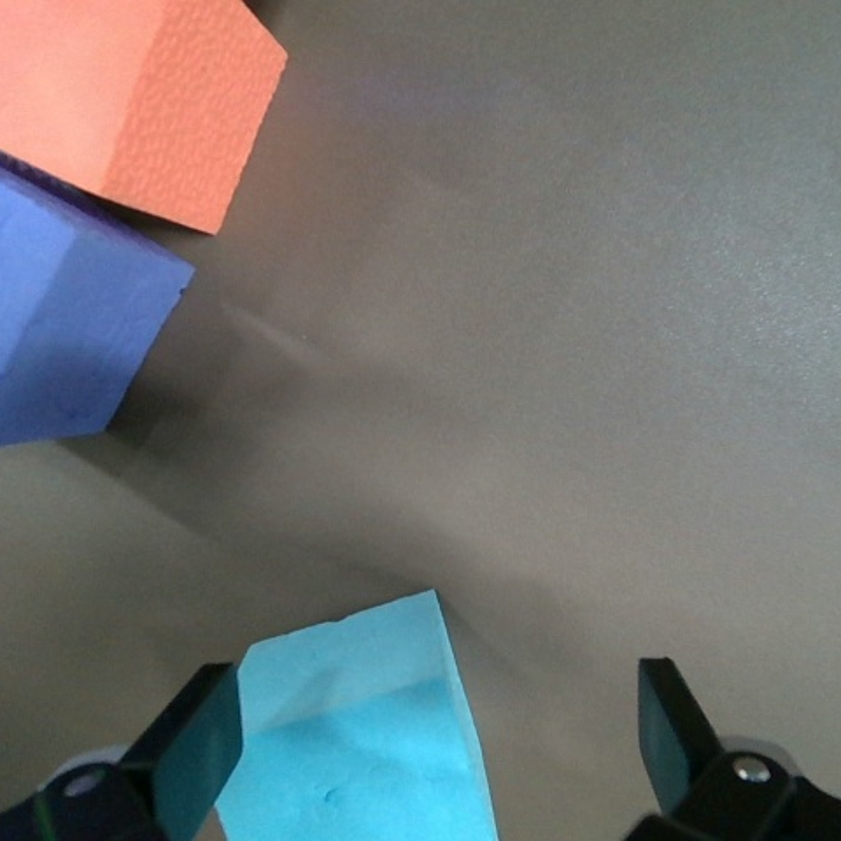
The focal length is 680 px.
Question: The light blue block at (363, 749) on the left side of the tool? Yes or no?
Answer: yes

Question: Lateral offset direction of the orange block at (137, 100) relative to the TCP: left or right?
Answer: Confirmed: left.

